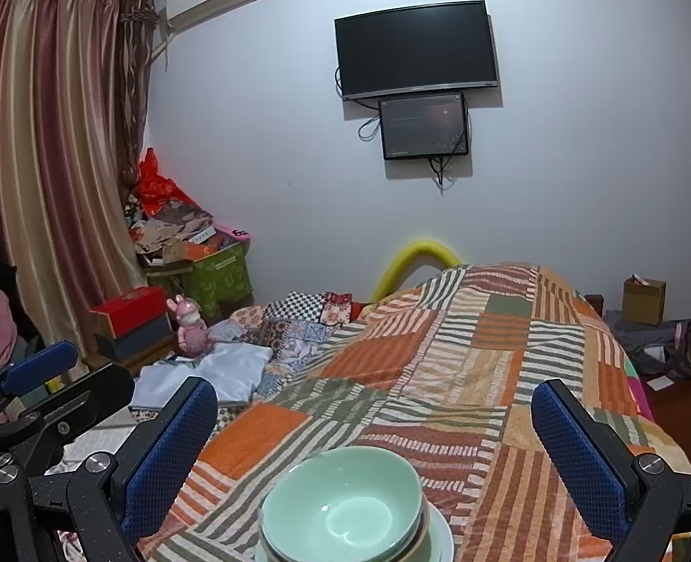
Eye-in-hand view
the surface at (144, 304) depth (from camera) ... 1.22 m
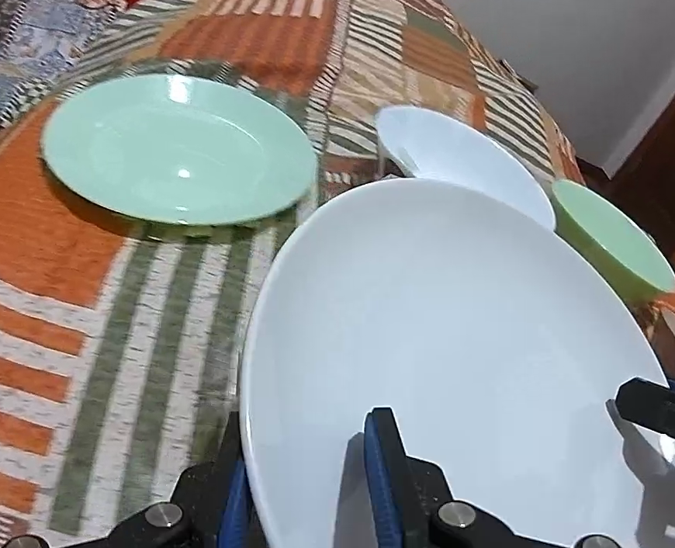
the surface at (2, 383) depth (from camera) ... 0.15 m
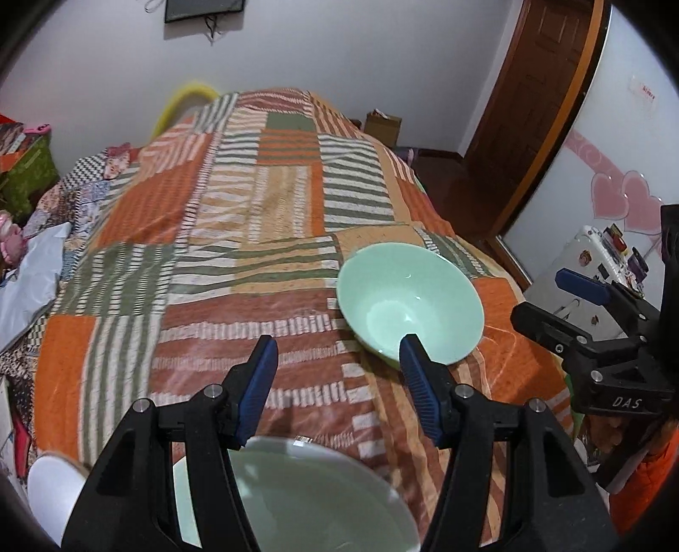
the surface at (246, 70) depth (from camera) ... 1.00 m
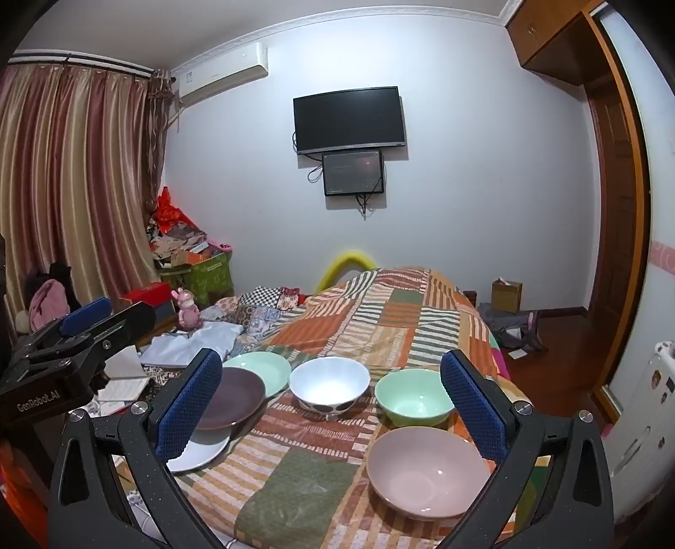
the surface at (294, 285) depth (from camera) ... 2.01 m
